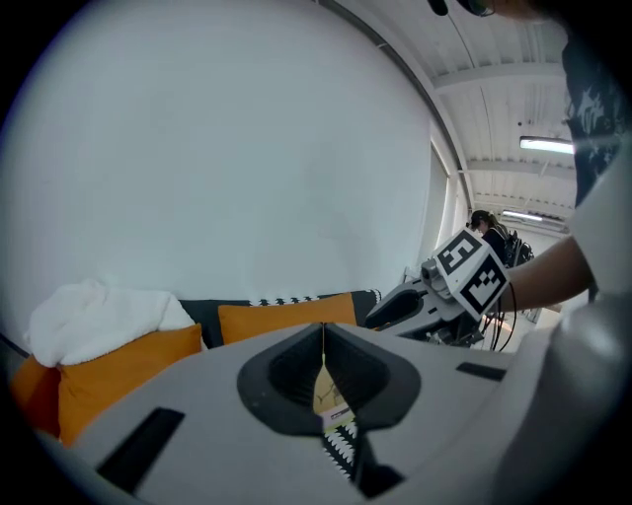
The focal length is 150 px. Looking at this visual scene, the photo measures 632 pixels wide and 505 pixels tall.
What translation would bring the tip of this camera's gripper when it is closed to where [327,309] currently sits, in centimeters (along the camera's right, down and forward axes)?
(3.0, 17.3, 45.0)

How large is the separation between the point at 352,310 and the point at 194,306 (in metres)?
0.612

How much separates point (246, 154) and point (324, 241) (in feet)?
1.537

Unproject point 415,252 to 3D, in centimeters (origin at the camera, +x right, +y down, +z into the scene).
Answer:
(90.5, 0.5, 124.0)

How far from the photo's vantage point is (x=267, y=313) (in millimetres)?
449

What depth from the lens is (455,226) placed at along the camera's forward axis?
8.978ft

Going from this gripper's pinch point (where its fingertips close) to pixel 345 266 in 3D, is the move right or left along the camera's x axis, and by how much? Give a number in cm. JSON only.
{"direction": "right", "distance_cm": 13.8}

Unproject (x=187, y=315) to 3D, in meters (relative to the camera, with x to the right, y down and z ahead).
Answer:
(-0.395, 0.193, 0.345)

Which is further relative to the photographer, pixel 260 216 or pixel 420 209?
pixel 420 209

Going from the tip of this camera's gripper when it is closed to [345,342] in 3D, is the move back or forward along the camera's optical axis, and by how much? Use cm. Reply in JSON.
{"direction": "back", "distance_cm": 3.0}

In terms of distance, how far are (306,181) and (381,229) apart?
1.856ft

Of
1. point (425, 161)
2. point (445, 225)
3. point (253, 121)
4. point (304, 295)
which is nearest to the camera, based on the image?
point (253, 121)

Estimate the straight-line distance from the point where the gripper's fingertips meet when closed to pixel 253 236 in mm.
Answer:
476

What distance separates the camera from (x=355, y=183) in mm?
710

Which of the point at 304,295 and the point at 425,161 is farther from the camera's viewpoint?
the point at 425,161

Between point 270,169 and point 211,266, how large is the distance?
40.2 cm

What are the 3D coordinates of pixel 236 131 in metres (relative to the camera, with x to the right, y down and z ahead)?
(-0.279, -0.414, 0.393)

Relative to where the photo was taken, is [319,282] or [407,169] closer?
[319,282]

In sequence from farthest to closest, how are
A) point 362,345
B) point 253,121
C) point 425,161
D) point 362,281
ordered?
1. point 425,161
2. point 362,281
3. point 253,121
4. point 362,345

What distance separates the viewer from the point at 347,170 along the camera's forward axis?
668 millimetres

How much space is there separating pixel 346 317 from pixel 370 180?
0.717m

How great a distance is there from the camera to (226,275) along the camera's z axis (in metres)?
0.477

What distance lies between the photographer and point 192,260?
40.5cm

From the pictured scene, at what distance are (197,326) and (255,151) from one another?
600mm

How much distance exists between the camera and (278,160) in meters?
0.497

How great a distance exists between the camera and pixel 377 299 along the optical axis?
0.884 m

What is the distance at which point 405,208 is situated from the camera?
1015 millimetres
